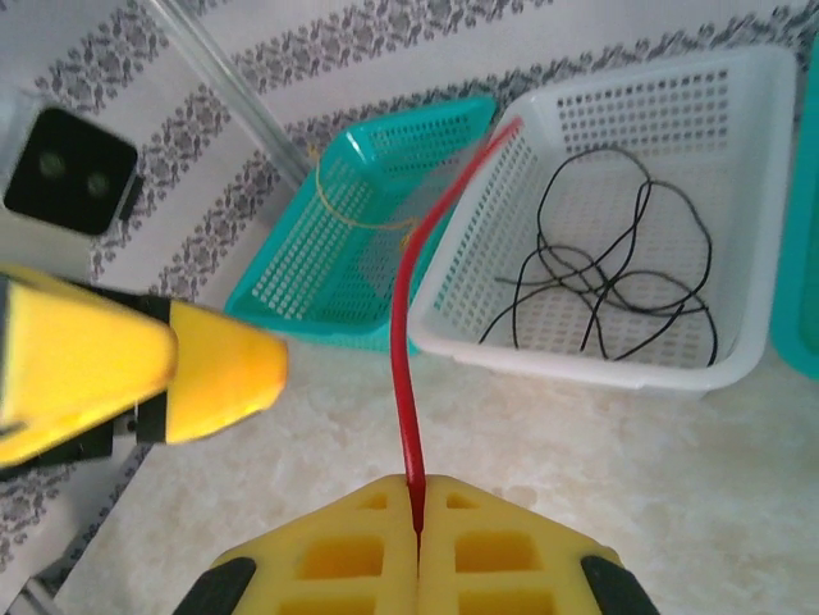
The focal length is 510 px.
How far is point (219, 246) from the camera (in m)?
0.836
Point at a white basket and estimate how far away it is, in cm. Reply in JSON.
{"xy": [576, 359], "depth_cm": 34.6}
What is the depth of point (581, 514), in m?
0.386
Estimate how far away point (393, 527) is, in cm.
7.1
